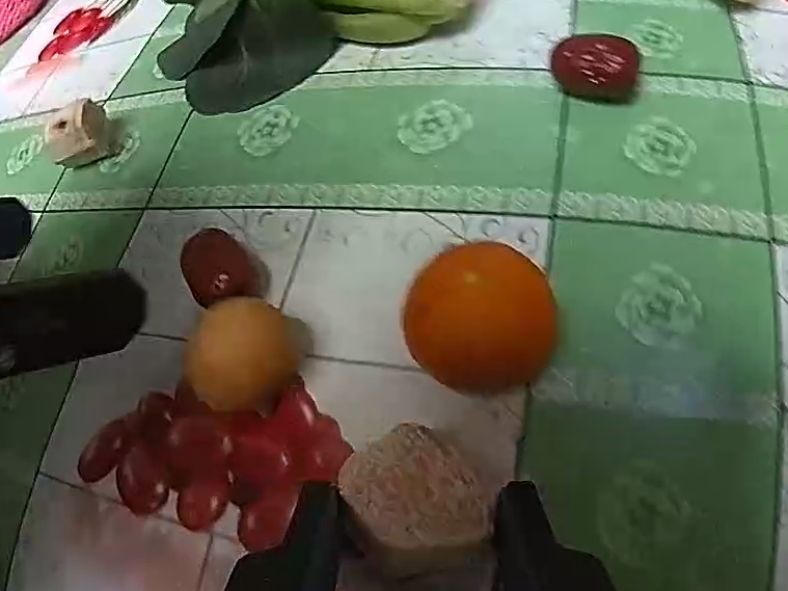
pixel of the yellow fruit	<240, 353>
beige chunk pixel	<416, 499>
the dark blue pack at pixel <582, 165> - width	Dark blue pack not visible.
